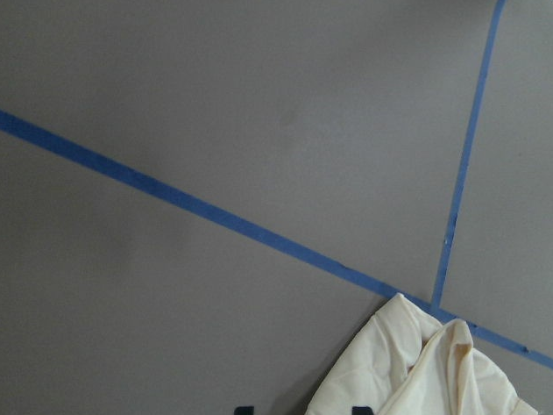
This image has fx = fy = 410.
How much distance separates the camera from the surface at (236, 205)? Maybe 26.5 centimeters.
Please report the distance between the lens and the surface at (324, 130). The surface at (324, 130) sits about 30.2 centimeters away.
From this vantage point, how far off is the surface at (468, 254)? I'd say 35.6 centimeters.
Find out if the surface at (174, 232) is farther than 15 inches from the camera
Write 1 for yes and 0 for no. 0
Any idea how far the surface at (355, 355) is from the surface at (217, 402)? They're about 9.8 centimeters apart.
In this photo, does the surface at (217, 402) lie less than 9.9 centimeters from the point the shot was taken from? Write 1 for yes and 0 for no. 0
